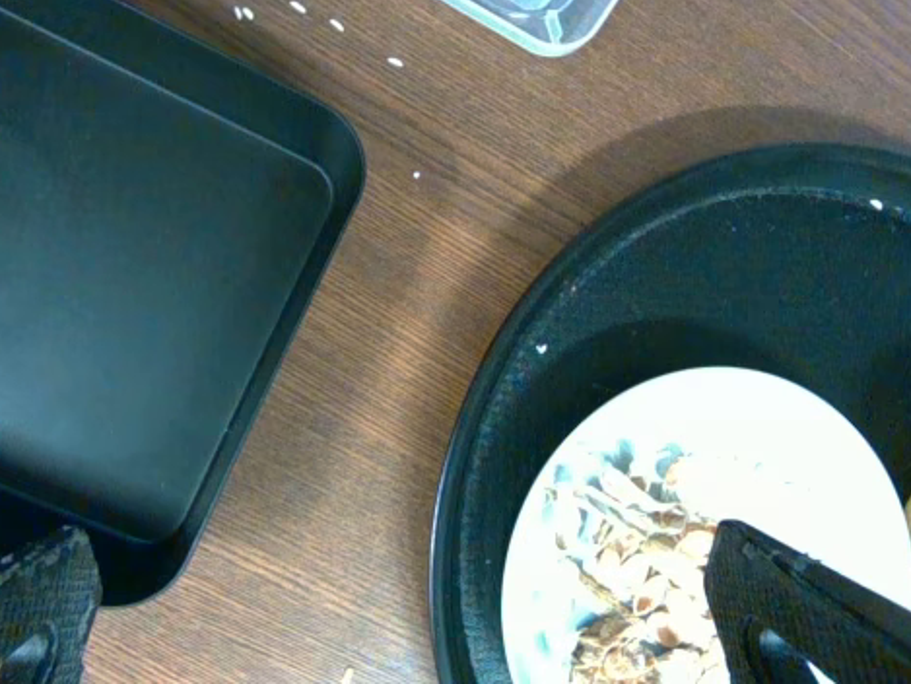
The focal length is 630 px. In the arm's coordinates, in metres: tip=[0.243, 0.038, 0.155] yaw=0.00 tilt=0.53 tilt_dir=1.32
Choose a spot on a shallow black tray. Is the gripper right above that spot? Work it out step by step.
Shallow black tray: at (748, 269)
Going straight down, the gripper lands at: (344, 440)
Error right in the image ≈ 0.184 m
Error up in the image ≈ 0.078 m
Image right, in the arm's axes = (cos(yaw), sin(yaw)) = (cos(0.00), sin(0.00)) = (1.000, 0.000)
Image up, in the arm's axes = (-sin(yaw), cos(yaw)) = (0.000, 1.000)
Move = error right × image right + error up × image up = 0.184 × (1.000, 0.000) + 0.078 × (0.000, 1.000) = (0.184, 0.078) m
New position = tip + move = (0.243, 0.038) + (0.184, 0.078) = (0.427, 0.116) m
Length of the move = √(0.184² + 0.078²) = 0.200 m
Lined up (within 0.02 m)? 0.200 ≥ 0.02, so no
